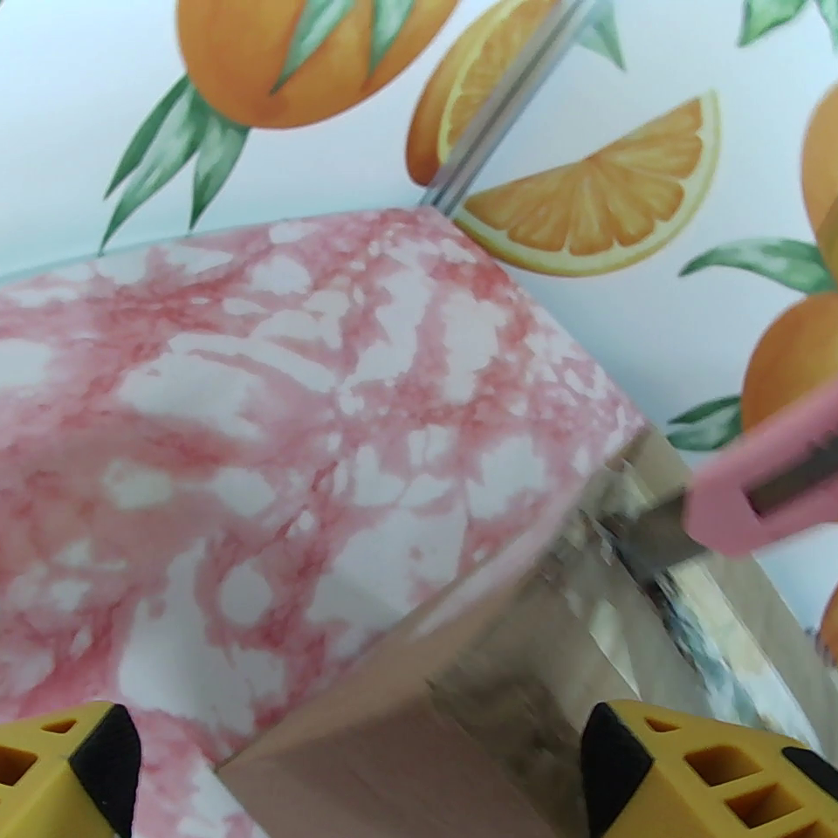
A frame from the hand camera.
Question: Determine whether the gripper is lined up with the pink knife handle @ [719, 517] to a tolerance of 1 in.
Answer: no

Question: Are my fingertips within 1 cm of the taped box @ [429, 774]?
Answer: no

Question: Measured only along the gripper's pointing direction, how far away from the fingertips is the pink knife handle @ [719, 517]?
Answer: 0.021 m

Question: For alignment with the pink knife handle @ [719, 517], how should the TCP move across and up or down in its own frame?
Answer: 0.081 m right, 0.023 m up

